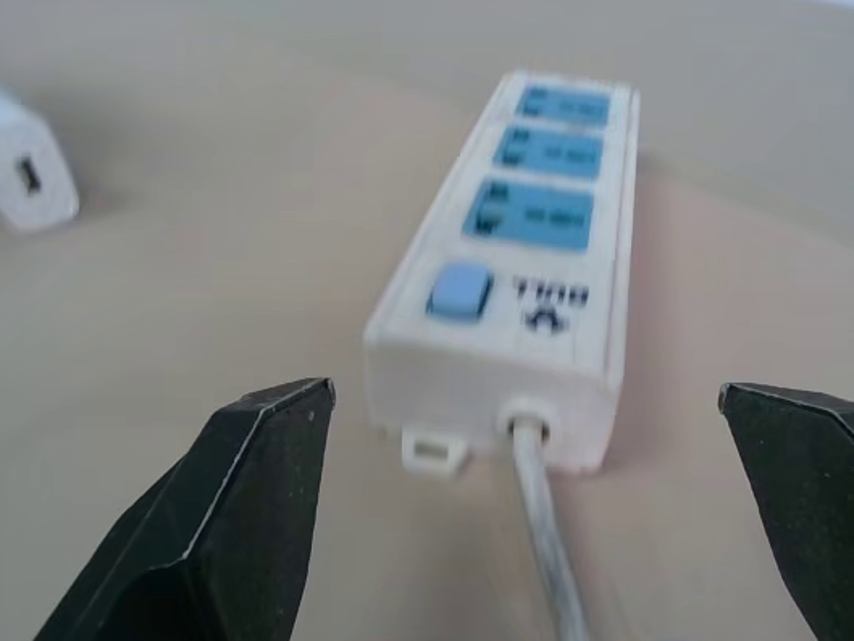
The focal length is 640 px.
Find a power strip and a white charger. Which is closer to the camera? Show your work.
Power strip: pixel (494, 330), depth ≈ 14.9 cm
White charger: pixel (18, 163), depth ≈ 20.9 cm
Comparison: 14.9 < 20.9
Closer to the camera: power strip
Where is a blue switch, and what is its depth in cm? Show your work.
Position in the image: (462, 284)
Edges: (436, 282), (486, 299)
Size in the image = √((486 − 436)² + (299 − 282)²) = 53 px
True size ≈ 1.3 cm
Depth = focal length × true size ÷ size in the image = 640 × 1.3 ÷ 53 = 15.7 cm
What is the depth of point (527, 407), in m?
0.153
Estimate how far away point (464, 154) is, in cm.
21.3
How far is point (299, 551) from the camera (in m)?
0.086
